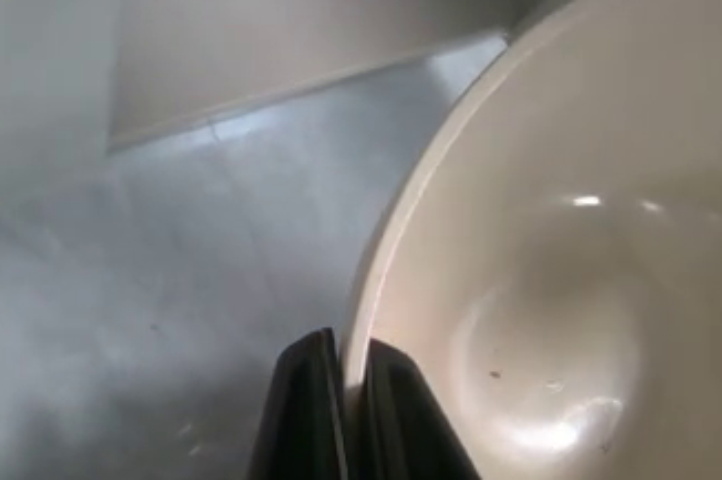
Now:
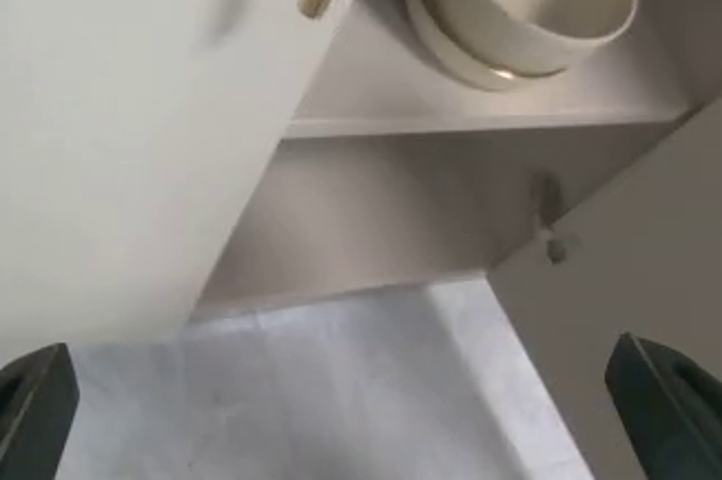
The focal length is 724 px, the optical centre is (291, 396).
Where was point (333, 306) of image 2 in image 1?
[309, 102]
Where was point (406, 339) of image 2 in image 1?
[406, 133]
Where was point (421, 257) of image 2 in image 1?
[416, 21]
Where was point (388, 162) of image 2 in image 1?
out of view
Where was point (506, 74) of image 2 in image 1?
out of view
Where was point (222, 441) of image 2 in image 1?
[189, 294]
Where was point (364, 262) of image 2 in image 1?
[337, 38]
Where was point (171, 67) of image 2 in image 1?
out of view
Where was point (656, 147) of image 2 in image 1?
out of view
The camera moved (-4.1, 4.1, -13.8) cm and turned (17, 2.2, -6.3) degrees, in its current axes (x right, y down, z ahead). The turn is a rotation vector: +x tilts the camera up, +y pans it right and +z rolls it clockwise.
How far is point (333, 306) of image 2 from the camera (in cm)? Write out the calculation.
Match in image 1: (309, 102)
Lens distortion: small
Without the rotation = (309, 102) rotated by (-17, -2.2, 6.3) degrees = (299, 333)
Parallax in x = 299 - 333 = -34 px
Pixels from centre = 299 - 291 = 8 px
Depth = (focal length * move right - pixels from centre * move ahead) / parallax = (724 * (-4.1) - 8 * (-13.8)) / (-34) = (-2968.4 - (-110.4)) / (-34) = -2858 / (-34) = 84.1 cm
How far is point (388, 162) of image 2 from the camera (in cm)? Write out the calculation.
Match in image 1: out of view, so can't triangulate
Depth ~ 77.4 cm
